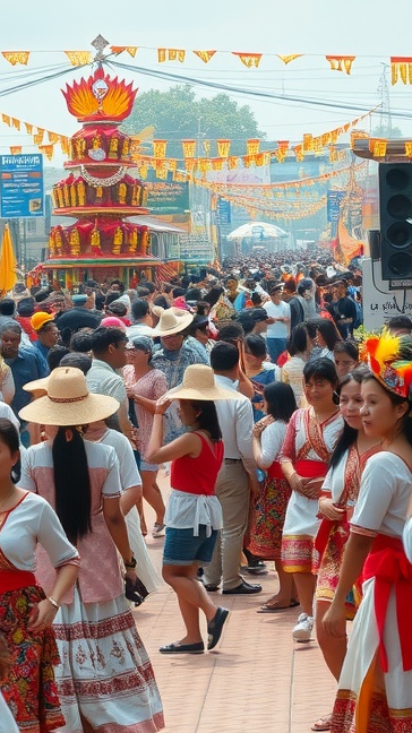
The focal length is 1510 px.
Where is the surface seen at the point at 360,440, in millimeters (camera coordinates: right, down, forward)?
(706, 338, 6905)

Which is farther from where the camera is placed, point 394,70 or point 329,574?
point 394,70

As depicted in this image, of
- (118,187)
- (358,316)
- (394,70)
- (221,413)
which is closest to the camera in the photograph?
(221,413)

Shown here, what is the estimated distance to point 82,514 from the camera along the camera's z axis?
23.0 feet

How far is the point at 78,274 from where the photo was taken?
39219 mm

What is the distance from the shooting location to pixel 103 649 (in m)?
7.02

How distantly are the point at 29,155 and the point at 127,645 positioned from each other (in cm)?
3397

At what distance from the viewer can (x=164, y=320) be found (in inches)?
508

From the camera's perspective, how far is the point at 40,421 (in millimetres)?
6823

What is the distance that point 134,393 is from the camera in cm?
1176

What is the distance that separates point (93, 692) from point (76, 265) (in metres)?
32.5

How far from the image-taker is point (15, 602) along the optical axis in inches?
238

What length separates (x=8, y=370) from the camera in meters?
11.9

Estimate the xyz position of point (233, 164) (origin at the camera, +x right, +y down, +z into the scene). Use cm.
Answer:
(75, -549, 4095)

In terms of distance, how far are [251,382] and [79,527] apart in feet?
18.4

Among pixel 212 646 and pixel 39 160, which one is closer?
pixel 212 646

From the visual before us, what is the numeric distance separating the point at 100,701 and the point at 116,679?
13 cm

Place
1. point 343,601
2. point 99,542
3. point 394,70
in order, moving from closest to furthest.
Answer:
point 343,601
point 99,542
point 394,70

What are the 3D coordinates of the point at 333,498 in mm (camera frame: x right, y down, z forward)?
(595, 616, 7076)

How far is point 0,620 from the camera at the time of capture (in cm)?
605

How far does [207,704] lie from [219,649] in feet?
4.26

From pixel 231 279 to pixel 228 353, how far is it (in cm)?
1288

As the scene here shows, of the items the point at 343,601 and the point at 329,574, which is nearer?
the point at 343,601
